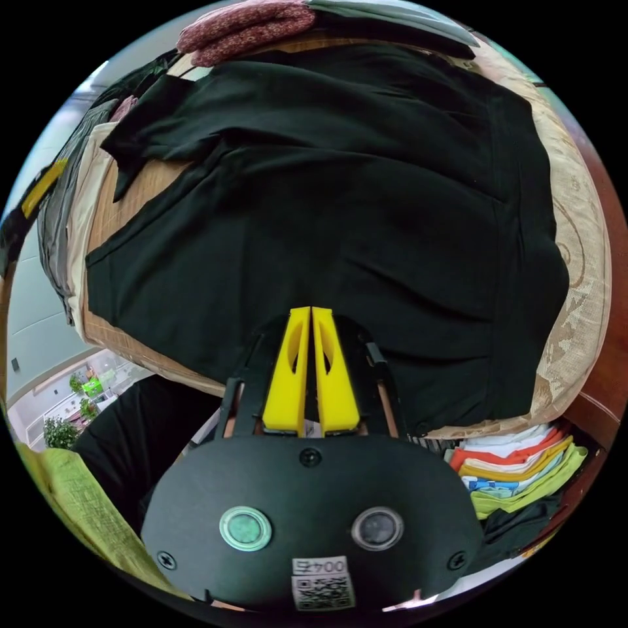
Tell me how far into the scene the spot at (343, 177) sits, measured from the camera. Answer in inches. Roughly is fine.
5 in

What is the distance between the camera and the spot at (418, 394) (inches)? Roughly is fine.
6 in

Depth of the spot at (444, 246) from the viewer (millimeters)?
133 mm

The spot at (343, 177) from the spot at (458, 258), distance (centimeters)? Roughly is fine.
13 cm

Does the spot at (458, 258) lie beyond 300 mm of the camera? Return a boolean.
false

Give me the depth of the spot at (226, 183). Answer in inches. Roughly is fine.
6 in

